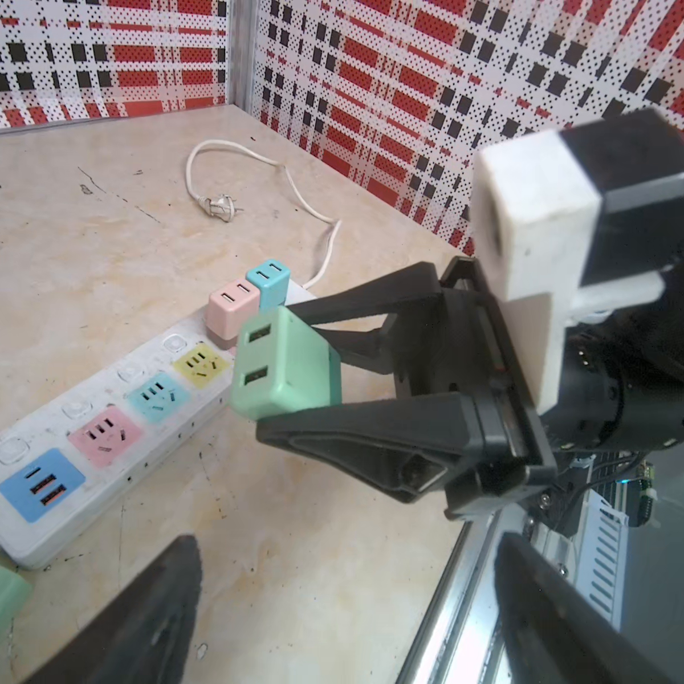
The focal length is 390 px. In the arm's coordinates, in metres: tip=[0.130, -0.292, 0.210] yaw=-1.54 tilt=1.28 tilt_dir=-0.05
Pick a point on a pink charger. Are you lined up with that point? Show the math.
Pink charger: at (234, 302)
Spot straight below the gripper: (260, 682)
Gap right in the picture: about -0.061 m
Gap up in the picture: about 0.216 m
Picture right, in the arm's axes = (cos(yaw), sin(yaw)) = (cos(-1.54), sin(-1.54)) = (0.031, -1.000)
Picture up, in the arm's axes = (-sin(yaw), cos(yaw)) = (1.000, 0.031)
Move = gap right * picture right + gap up * picture up = -0.061 * (0.031, -1.000) + 0.216 * (1.000, 0.031) = (0.214, 0.068) m
Target = tip + move = (0.130, -0.292) + (0.214, 0.068) = (0.344, -0.224) m
Distance to move = sqrt(0.214^2 + 0.068^2) = 0.225 m
Lined up (within 0.02 m)? 0.225 >= 0.02, so no
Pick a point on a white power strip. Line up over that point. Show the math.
White power strip: at (37, 483)
Spot straight below the gripper: (260, 682)
Gap right in the picture: about -0.153 m
Gap up in the picture: about 0.084 m
Picture right, in the arm's axes = (cos(yaw), sin(yaw)) = (cos(-1.54), sin(-1.54)) = (0.031, -1.000)
Picture up, in the arm's axes = (-sin(yaw), cos(yaw)) = (1.000, 0.031)
Move = gap right * picture right + gap up * picture up = -0.153 * (0.031, -1.000) + 0.084 * (1.000, 0.031) = (0.079, 0.156) m
Target = tip + move = (0.130, -0.292) + (0.079, 0.156) = (0.209, -0.136) m
Distance to move = sqrt(0.079^2 + 0.156^2) = 0.175 m
Lined up before the move (within 0.02 m)? 0.175 >= 0.02, so no
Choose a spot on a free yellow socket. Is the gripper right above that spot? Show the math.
Free yellow socket: at (200, 364)
Spot straight below the gripper: (260, 682)
Gap right in the picture: about -0.082 m
Gap up in the picture: about 0.189 m
Picture right, in the arm's axes = (cos(yaw), sin(yaw)) = (cos(-1.54), sin(-1.54)) = (0.031, -1.000)
Picture up, in the arm's axes = (-sin(yaw), cos(yaw)) = (1.000, 0.031)
Move = gap right * picture right + gap up * picture up = -0.082 * (0.031, -1.000) + 0.189 * (1.000, 0.031) = (0.186, 0.088) m
Target = tip + move = (0.130, -0.292) + (0.186, 0.088) = (0.316, -0.204) m
Distance to move = sqrt(0.186^2 + 0.088^2) = 0.206 m
Lined up (within 0.02 m)? 0.206 >= 0.02, so no
